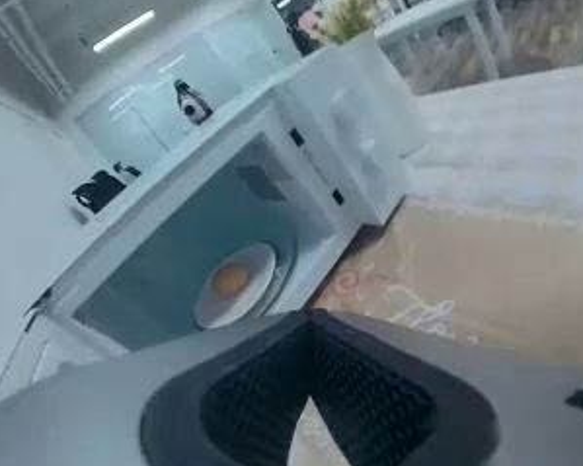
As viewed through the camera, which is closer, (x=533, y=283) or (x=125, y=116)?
(x=533, y=283)

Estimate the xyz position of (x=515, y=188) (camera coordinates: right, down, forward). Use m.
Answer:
(0.284, -0.046, 0.315)

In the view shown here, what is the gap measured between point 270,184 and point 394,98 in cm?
26.3

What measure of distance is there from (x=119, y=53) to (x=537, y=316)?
5805 millimetres

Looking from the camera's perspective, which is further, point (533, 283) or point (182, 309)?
point (182, 309)

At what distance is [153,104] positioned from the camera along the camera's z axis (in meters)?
4.64

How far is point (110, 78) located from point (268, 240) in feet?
17.79

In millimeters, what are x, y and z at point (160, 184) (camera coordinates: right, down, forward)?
(-126, -44, 267)

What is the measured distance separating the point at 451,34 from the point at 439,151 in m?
3.59

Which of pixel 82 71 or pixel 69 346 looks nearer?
pixel 69 346

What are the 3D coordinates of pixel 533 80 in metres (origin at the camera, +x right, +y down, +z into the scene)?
(0.449, -0.260, 0.397)

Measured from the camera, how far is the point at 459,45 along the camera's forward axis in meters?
2.54

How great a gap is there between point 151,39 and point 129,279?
17.462 feet

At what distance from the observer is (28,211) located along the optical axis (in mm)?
1152

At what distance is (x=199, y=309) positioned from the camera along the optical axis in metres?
0.46

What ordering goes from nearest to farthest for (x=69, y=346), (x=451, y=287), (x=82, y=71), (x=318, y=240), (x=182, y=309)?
(x=69, y=346)
(x=451, y=287)
(x=318, y=240)
(x=182, y=309)
(x=82, y=71)

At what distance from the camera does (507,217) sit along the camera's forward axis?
0.30 metres

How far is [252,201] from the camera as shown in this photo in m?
0.55

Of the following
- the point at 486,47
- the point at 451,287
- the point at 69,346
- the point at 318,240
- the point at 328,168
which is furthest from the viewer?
the point at 486,47

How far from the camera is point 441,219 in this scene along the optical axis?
368 mm

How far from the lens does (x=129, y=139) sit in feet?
15.66

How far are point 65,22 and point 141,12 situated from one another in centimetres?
125.7

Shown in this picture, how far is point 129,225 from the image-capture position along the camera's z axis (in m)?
0.26
